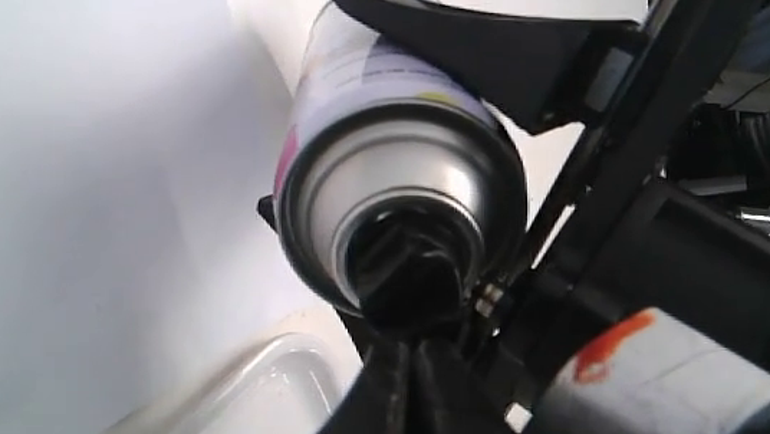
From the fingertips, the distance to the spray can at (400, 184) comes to 4.4 cm.
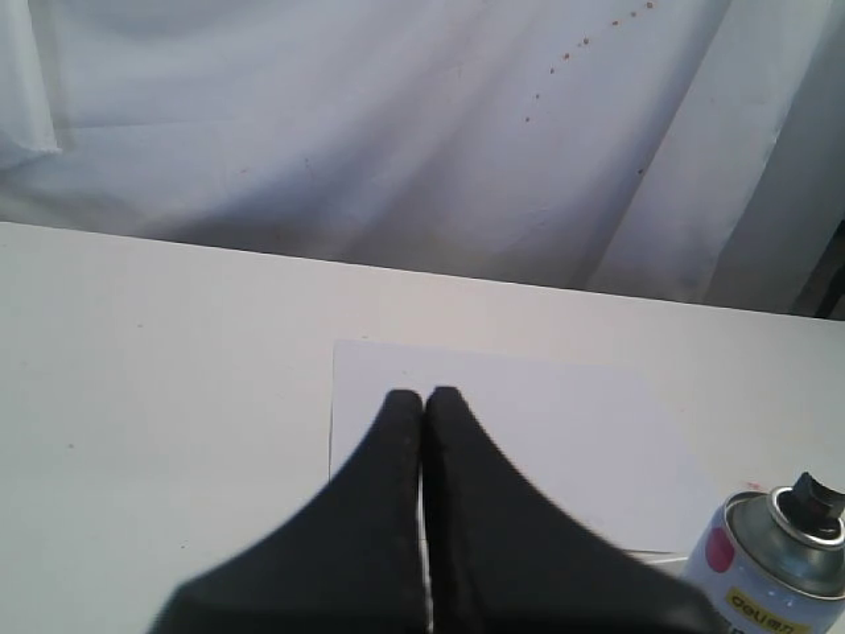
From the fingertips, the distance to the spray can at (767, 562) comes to 24.7 cm.
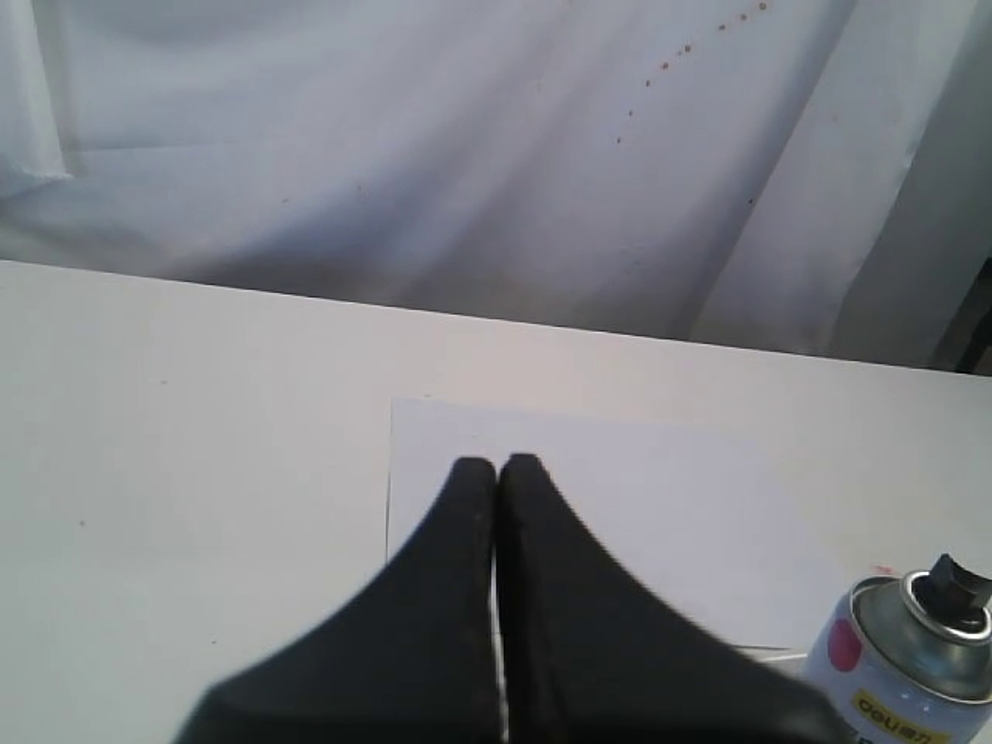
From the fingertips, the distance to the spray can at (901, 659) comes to 24.8 cm.
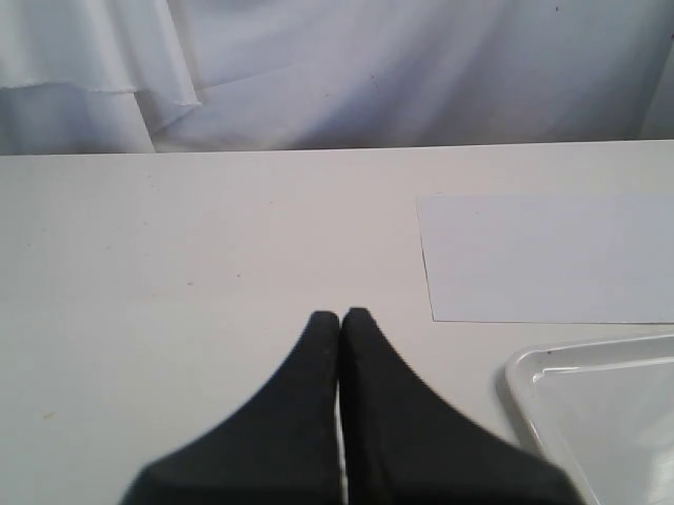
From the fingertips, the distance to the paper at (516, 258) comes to 41.1 cm.
